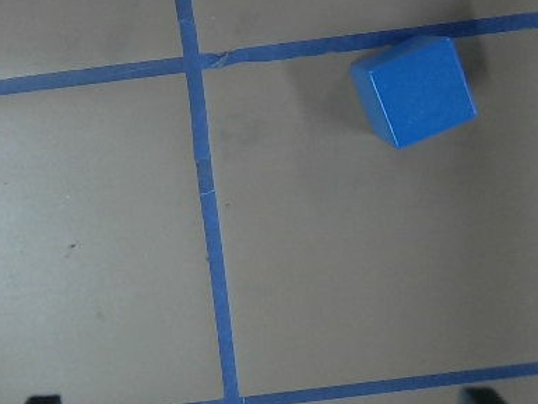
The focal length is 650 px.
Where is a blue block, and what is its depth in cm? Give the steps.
Pixel: (411, 87)
Edges: (366, 110), (462, 70)
Apparent size = √((462 - 366)² + (110 - 70)²) = 104 px
Physical size ≈ 5.8 cm
Depth = focal length × physical size / apparent size = 650 × 5.8 / 104 = 36.2 cm
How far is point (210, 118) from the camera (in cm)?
41.5
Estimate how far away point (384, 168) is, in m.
0.424
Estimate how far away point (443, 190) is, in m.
0.428
